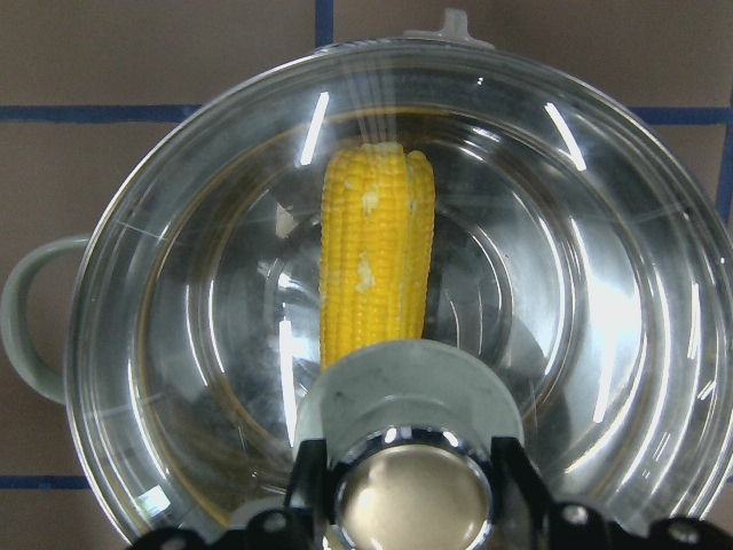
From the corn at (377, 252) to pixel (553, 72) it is 96 millimeters.
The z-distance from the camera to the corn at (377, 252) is 227 millimeters.
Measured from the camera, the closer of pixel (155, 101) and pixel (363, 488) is pixel (363, 488).
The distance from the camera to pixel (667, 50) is 300 millimeters.
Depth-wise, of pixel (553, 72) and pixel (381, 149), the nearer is pixel (553, 72).
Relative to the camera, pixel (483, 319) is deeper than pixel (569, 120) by 111 millimeters.
